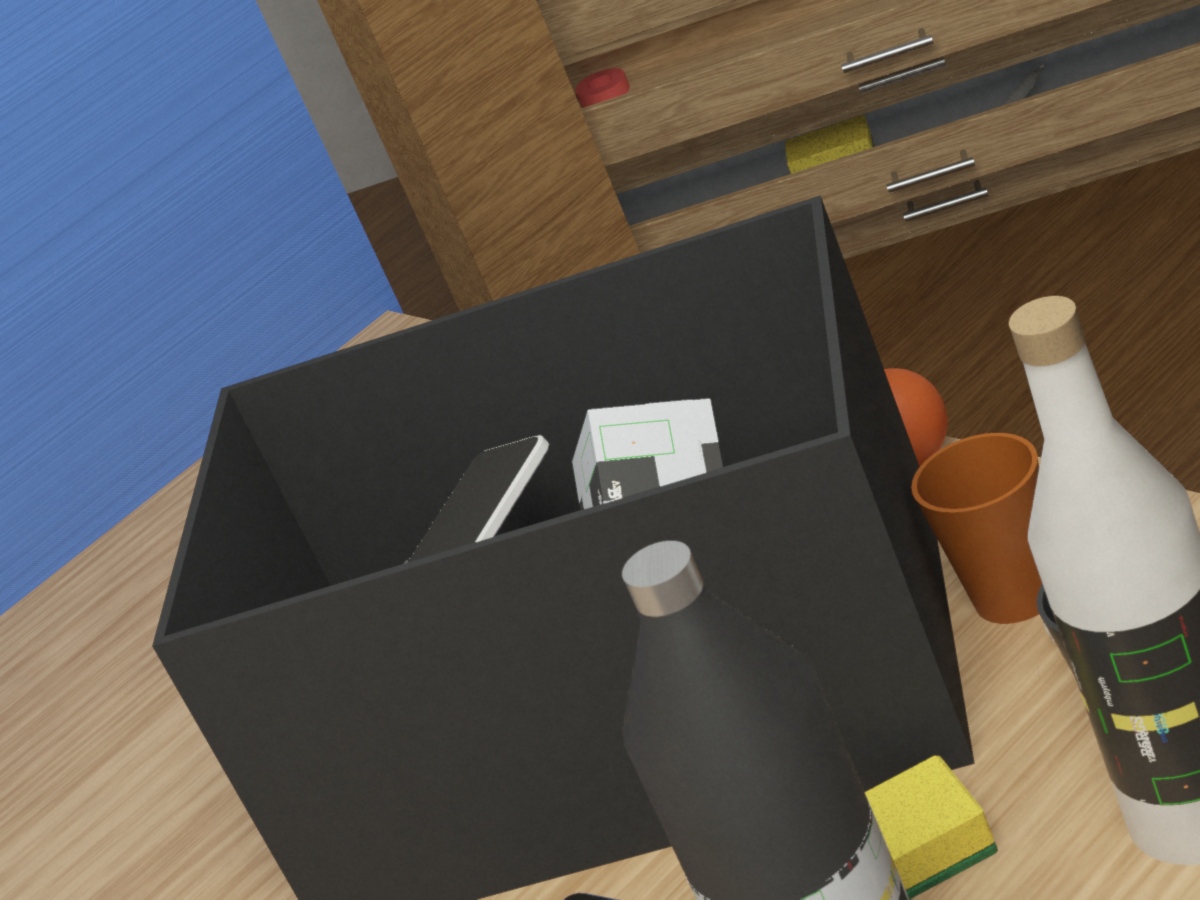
- What's the depth to the cup at pixel (x=988, y=528)? A rough figure will do.
- The cup at pixel (x=988, y=528) sits about 5 feet away.
- What's the depth to the surface at (x=901, y=294)? A rough figure will do.
- The surface at (x=901, y=294) sits about 10 feet away.
- What's the depth to the surface at (x=877, y=725)? A rough figure will do.
- The surface at (x=877, y=725) sits about 5 feet away.
- What's the depth to the bottle at pixel (x=1118, y=584)? A rough figure will do.
- The bottle at pixel (x=1118, y=584) sits about 4 feet away.
- What's the depth to the surface at (x=921, y=784)? A rough figure will do.
- The surface at (x=921, y=784) sits about 4 feet away.
- What's the depth to the surface at (x=906, y=820)? A rough figure will do.
- The surface at (x=906, y=820) sits about 4 feet away.
- What's the camera depth reading for the surface at (x=778, y=276)? A rough figure will do.
- About 5 feet.
